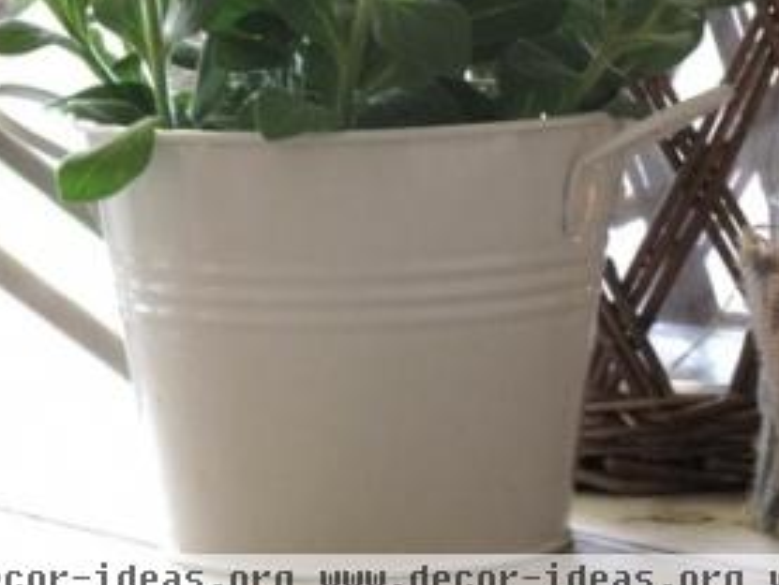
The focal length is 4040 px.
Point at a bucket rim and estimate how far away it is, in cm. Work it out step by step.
Position in the image: (358, 133)
Edge pixels: (82, 133), (617, 122)
Span in pixels = √((617 - 82)² + (133 - 122)²) = 535 px
True span ≈ 17.1 cm
Depth = focal length · true span / span in pixels = 4040 · 17.1 / 535 = 129.1 cm
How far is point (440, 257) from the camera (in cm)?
129.2
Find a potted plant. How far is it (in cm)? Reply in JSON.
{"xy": [341, 21], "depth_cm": 129.7}
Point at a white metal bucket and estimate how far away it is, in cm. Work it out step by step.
Position in the image: (367, 330)
Edge pixels: (142, 403), (715, 99)
Span in pixels = √((715 - 142)² + (403 - 99)²) = 649 px
True span ≈ 20.9 cm
Depth = focal length · true span / span in pixels = 4040 · 20.9 / 649 = 130.1 cm
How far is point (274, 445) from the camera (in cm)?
130.3
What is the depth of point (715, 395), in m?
1.465
